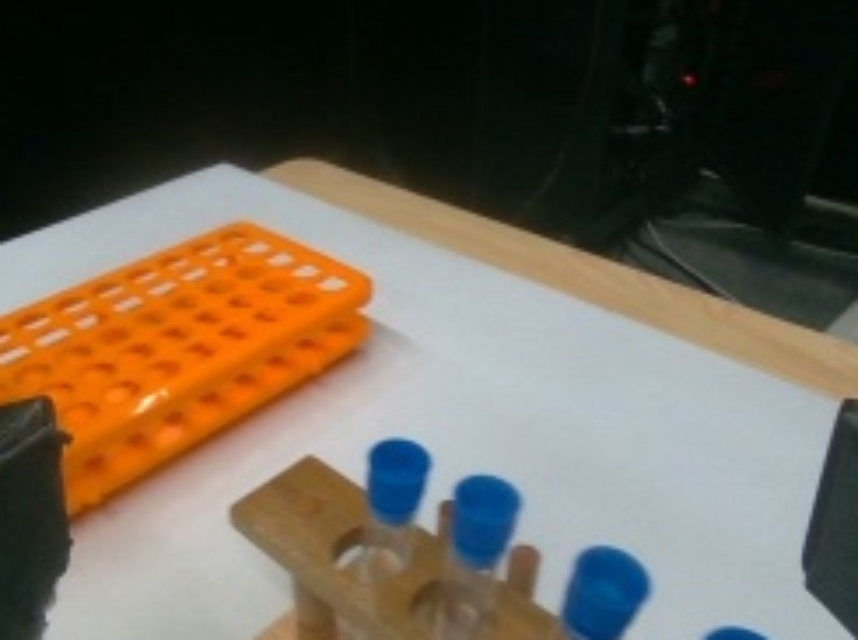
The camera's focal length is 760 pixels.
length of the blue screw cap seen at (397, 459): 2.2 cm
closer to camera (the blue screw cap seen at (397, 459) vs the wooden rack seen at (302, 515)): the blue screw cap
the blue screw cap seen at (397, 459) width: 1.4 cm
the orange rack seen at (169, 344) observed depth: 38.1 cm
